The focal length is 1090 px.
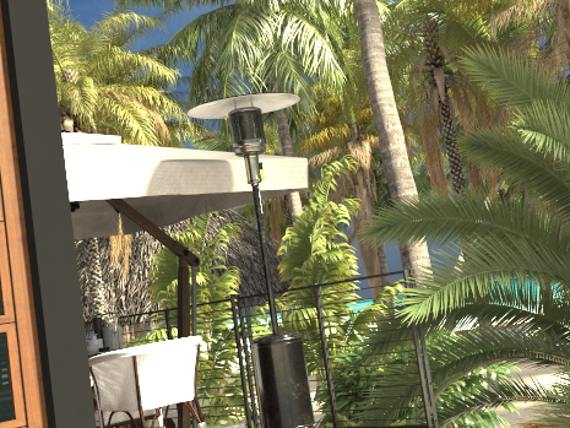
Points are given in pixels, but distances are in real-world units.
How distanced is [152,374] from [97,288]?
17.7 m

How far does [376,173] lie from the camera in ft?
156

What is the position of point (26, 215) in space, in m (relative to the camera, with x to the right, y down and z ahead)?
(-1.16, 0.00, 4.98)

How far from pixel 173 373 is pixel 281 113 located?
26.2 m

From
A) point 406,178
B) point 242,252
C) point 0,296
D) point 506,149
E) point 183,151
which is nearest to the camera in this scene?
point 0,296

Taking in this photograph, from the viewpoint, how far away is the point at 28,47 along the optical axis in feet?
16.6

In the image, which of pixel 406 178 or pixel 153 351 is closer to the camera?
pixel 153 351

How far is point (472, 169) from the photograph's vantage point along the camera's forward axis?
24.8 m

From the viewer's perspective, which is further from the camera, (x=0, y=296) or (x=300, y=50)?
(x=300, y=50)

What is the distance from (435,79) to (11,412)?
19924 millimetres

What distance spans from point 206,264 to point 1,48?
500 inches

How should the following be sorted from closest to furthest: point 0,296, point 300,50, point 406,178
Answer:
point 0,296 → point 406,178 → point 300,50

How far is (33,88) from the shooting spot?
16.5 feet

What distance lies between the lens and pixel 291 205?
3206 centimetres

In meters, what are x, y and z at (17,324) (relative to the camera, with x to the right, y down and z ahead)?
(-1.17, 0.48, 4.90)

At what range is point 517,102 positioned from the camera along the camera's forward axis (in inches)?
315

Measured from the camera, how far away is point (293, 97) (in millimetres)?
6711

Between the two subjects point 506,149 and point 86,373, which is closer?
point 86,373

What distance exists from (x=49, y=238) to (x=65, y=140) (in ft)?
8.38

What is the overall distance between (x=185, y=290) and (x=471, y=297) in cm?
229

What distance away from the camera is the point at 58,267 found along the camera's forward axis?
4.99 metres

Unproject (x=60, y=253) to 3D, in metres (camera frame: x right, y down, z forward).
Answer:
(-1.01, 0.17, 5.01)

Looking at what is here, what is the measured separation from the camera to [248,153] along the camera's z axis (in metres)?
6.62
